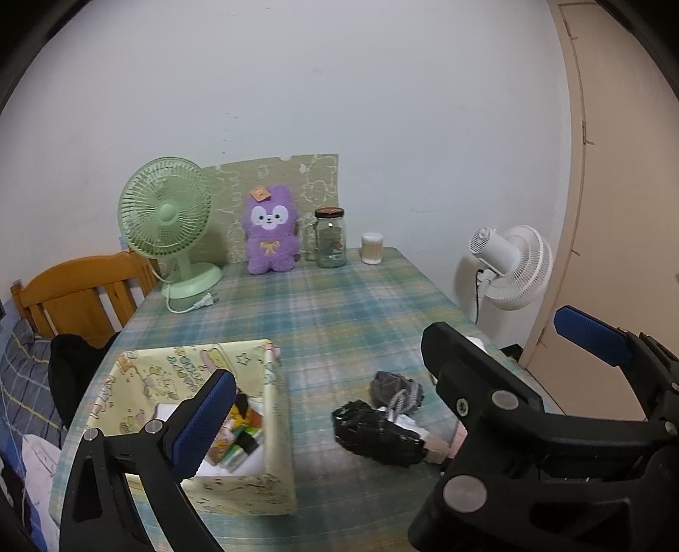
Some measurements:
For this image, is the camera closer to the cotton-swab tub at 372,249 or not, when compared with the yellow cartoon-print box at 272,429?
no
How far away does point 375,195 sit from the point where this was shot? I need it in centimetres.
approx. 71.1 cm
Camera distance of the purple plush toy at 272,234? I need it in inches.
approx. 23.7 in
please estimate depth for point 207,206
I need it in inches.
approx. 19.1 in
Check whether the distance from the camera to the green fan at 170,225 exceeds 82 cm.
no
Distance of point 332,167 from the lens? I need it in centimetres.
approx. 64.8 cm
